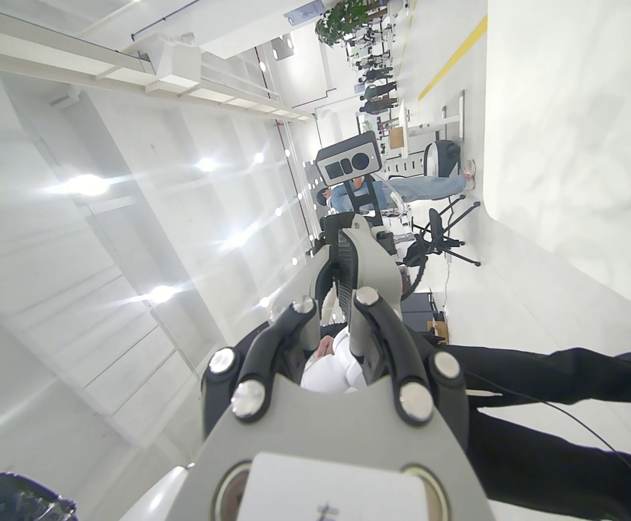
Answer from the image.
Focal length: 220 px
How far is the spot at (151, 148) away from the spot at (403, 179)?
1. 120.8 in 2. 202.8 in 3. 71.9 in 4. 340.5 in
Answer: 2
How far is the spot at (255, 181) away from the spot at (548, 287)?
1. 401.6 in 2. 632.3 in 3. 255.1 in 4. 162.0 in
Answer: 3
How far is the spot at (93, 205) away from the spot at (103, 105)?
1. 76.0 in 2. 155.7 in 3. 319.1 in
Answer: 1
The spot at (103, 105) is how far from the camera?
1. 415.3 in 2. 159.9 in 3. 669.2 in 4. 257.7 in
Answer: 2
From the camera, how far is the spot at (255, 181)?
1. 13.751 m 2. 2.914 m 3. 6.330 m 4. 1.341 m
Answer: 3
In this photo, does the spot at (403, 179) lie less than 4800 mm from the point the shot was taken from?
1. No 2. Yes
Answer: 2
